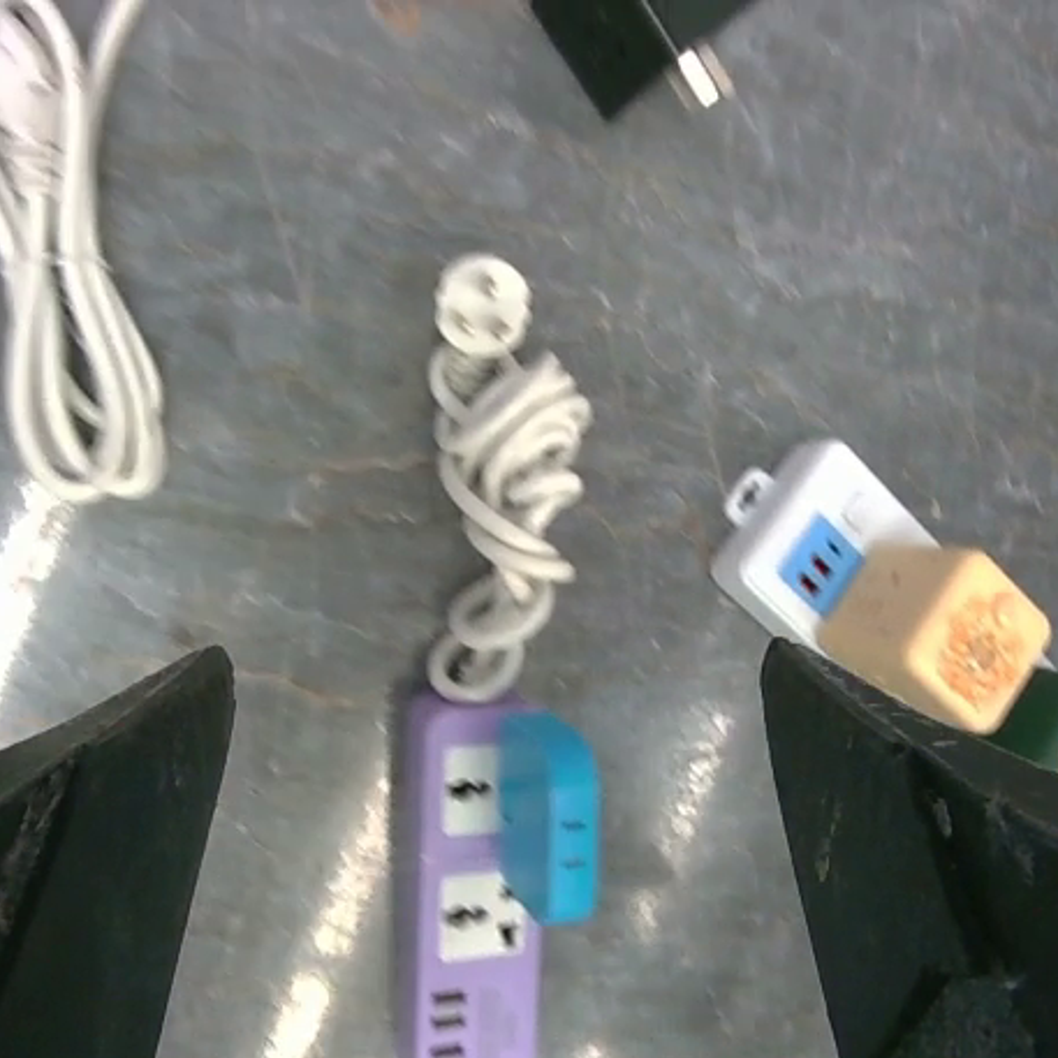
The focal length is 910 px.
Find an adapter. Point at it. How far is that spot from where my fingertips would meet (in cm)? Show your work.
Where the fingertips would meet: pixel (498, 673), depth: about 14.9 cm
Adapter: pixel (549, 769), depth: about 29.1 cm
Ahead = object depth - fingertip depth = 29.1 - 14.9 = 14.2 cm
Right of the fingertips: about 1.5 cm
Down from the fingertips: about 4.9 cm
Straight-line distance = sqrt(ahead^2 + right^2 + down^2) = sqrt(14.2^2 + 1.5^2 + 4.9^2) = 15.1 cm
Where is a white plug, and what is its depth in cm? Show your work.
Position in the image: (811, 519)
Opposite edges: (738, 603), (874, 477)
Size in the image = sqrt((874 - 738)^2 + (603 - 477)^2) = 185 px
Actual size: about 8.2 cm
Distance = focal length * actual size / size in the image = 910 * 8.2 / 185 = 40.3 cm
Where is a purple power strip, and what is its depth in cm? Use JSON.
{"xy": [466, 938], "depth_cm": 34.4}
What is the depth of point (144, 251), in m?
0.33
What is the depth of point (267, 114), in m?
0.34
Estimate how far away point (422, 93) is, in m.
0.36
